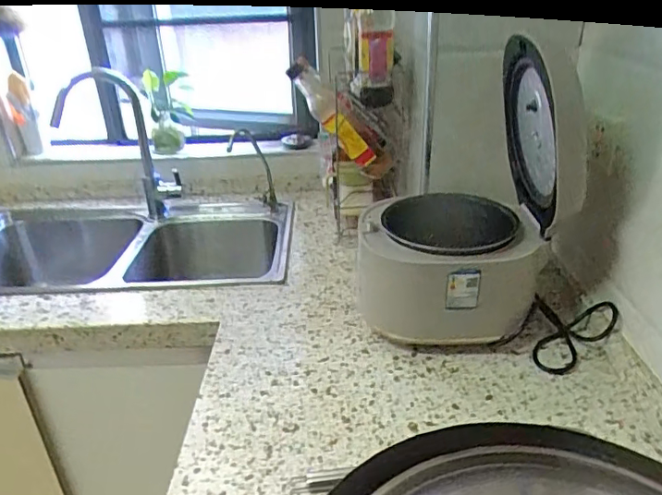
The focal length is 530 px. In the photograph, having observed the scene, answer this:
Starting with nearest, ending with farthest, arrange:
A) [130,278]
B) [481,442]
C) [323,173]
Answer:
[481,442], [130,278], [323,173]

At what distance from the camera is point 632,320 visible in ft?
2.364

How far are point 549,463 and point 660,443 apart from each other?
299 mm

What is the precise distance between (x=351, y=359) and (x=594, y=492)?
1.393ft

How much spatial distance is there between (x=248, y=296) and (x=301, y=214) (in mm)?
360

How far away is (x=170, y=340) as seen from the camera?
88.6cm

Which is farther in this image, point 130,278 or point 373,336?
point 130,278

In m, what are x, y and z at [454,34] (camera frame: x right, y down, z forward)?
(0.197, -0.340, 0.841)

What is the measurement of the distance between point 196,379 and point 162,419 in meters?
0.117

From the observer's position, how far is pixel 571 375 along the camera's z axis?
0.731 metres

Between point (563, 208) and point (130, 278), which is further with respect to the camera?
point (130, 278)

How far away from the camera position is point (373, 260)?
77.6 centimetres

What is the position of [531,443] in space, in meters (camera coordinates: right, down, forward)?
(0.166, 0.163, 0.437)

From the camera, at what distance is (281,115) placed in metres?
1.424

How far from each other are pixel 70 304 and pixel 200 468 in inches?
18.67

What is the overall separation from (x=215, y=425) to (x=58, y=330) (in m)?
0.381

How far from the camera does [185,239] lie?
1313 mm

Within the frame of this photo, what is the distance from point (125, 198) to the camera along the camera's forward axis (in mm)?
1300

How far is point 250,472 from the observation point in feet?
1.994

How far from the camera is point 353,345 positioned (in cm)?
80.7

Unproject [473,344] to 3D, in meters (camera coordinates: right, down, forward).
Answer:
(0.208, 0.141, 0.768)

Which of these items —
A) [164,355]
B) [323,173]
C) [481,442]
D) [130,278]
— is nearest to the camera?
[481,442]

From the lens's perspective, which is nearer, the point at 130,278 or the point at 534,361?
the point at 534,361
